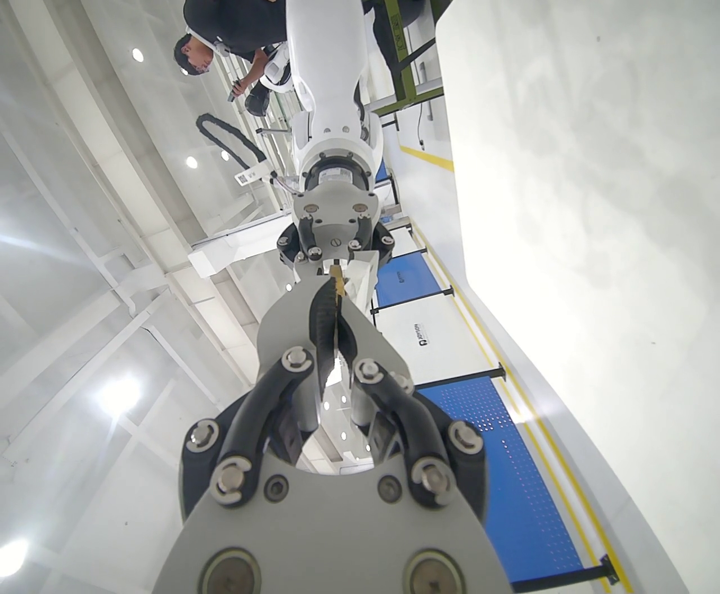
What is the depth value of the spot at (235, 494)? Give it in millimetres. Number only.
54

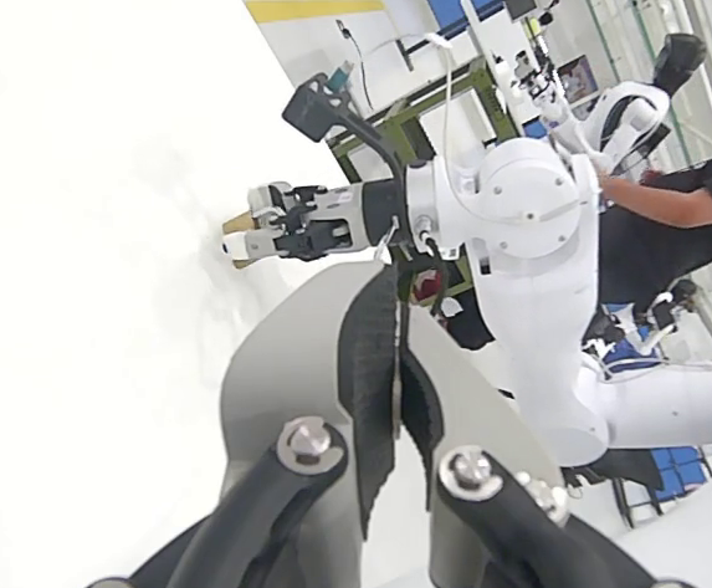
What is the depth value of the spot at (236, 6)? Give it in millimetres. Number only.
774

